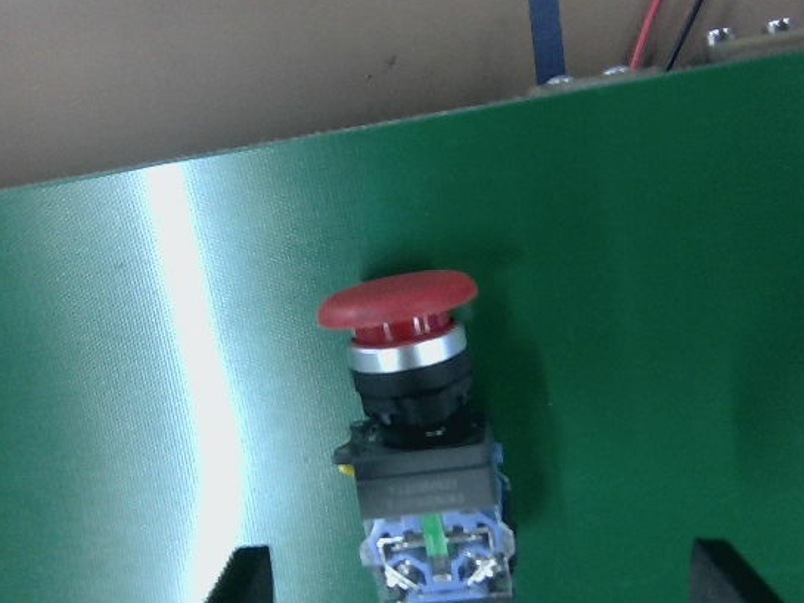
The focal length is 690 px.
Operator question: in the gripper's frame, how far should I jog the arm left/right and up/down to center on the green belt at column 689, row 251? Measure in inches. 2.3 inches right, 2.8 inches up
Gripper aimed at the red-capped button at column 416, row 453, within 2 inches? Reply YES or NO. YES
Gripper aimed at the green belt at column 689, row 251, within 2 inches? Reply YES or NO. NO
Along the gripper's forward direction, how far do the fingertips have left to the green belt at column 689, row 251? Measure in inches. 1.1 inches
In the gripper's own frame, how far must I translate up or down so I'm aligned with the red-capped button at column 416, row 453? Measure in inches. 0.9 inches up
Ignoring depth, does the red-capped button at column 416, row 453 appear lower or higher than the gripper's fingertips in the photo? higher
